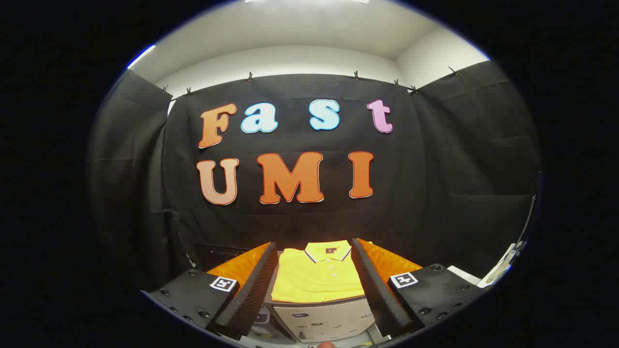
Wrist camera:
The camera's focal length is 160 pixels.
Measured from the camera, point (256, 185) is 86 centimeters away.
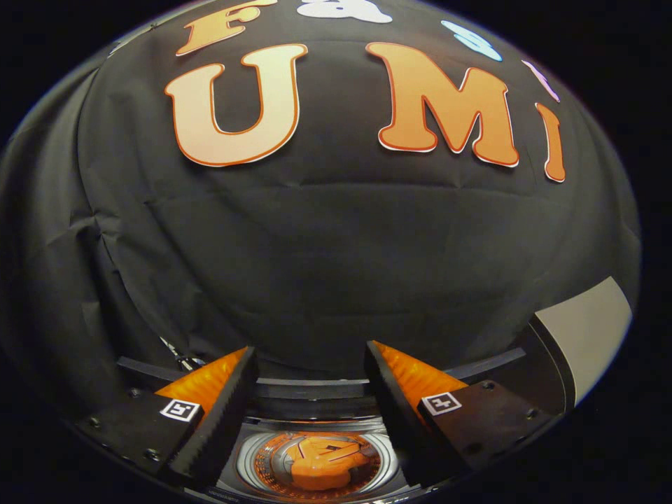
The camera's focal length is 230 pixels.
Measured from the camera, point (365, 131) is 36 centimeters away.
